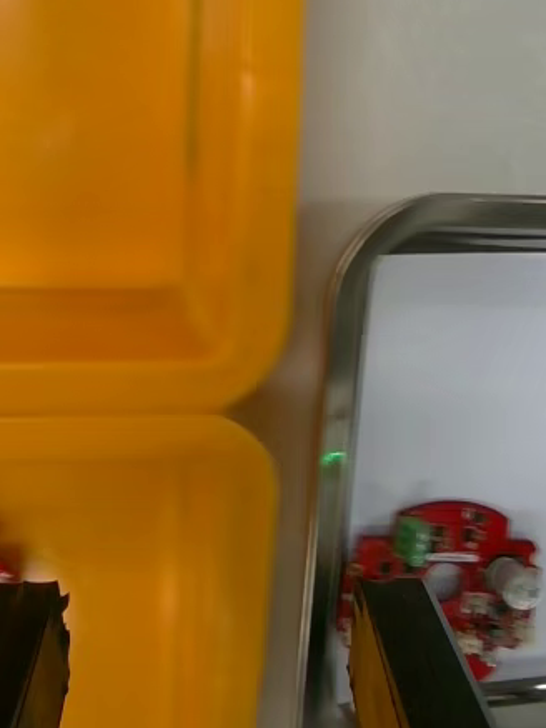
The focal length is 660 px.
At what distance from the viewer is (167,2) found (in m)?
0.20

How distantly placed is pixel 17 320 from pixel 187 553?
12.7cm

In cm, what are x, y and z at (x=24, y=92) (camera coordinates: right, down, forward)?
(-8.3, -9.0, 20.3)

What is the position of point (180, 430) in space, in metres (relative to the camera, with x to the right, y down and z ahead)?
(-0.026, 0.019, 0.187)

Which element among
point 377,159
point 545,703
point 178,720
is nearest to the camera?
point 377,159

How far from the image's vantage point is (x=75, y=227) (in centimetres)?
22.2

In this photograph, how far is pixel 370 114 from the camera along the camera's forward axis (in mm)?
234

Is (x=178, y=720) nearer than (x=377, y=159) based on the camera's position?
No

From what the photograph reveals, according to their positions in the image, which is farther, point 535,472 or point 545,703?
point 545,703

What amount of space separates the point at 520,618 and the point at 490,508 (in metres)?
0.05

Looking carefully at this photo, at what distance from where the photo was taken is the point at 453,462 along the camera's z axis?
29.2cm

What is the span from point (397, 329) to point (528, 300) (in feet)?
0.19

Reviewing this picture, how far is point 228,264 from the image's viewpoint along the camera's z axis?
17.6cm

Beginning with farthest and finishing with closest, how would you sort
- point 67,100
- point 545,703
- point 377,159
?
1. point 545,703
2. point 377,159
3. point 67,100

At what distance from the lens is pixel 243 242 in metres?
0.17

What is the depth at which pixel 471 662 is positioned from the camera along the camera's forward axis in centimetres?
31.2

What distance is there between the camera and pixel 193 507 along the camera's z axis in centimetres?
26.5

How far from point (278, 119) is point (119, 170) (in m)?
0.08

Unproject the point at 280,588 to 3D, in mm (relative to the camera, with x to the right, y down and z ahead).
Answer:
(3, 97, 296)

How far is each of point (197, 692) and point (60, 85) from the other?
0.732ft

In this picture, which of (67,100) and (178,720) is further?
(178,720)

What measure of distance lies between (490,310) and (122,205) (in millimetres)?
152

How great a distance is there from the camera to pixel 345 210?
0.24m
